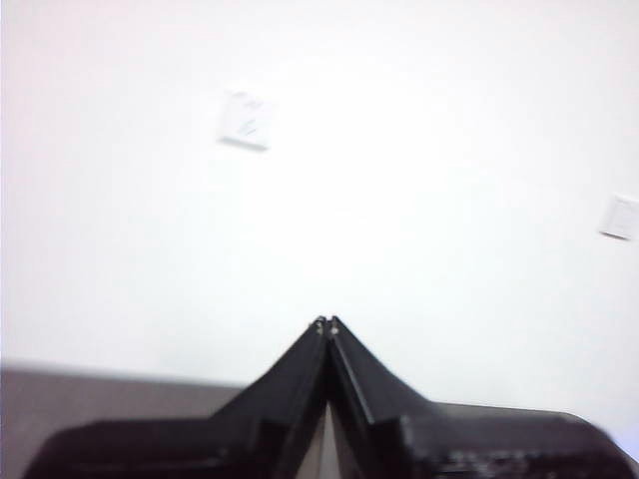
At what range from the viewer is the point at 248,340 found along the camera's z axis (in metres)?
0.903

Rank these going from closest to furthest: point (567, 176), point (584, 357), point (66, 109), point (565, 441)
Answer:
1. point (565, 441)
2. point (66, 109)
3. point (567, 176)
4. point (584, 357)

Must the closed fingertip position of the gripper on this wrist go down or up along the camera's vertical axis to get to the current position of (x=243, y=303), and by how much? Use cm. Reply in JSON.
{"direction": "down", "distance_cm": 9.4}

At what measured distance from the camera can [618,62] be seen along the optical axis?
0.925 meters

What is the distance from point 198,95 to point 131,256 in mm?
307

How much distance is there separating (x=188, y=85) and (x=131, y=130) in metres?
0.121

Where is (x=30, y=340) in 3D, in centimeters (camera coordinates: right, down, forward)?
(-51.6, 17.5, 79.3)

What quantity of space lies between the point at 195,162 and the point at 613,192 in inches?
34.89

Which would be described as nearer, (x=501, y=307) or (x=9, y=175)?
(x=9, y=175)

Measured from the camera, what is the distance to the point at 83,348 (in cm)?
82.0

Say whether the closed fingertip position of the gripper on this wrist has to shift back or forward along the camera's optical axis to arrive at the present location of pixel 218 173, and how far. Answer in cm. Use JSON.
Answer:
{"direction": "forward", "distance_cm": 68.7}

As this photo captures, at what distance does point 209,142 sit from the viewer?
31.31 inches

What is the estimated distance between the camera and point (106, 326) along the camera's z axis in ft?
2.700

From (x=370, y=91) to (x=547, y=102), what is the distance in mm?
369

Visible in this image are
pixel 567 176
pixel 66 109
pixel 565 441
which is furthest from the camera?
pixel 567 176

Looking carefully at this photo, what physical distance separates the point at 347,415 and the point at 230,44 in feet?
2.579

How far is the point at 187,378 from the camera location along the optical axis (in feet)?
2.908

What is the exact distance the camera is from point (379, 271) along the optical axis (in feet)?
3.042

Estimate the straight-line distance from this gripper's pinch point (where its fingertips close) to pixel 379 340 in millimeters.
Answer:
872

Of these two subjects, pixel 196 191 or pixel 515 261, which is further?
pixel 515 261

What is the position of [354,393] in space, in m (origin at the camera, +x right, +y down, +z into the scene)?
(0.006, 0.031, 0.091)

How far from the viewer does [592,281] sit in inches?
41.05

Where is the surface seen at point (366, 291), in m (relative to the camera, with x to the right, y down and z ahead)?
(0.083, 0.106, 0.932)

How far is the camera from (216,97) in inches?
30.78

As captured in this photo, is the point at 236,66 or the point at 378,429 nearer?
the point at 378,429

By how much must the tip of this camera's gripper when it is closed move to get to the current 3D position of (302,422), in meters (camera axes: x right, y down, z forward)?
(-0.006, 0.005, -0.037)

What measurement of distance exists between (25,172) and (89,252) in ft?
0.531
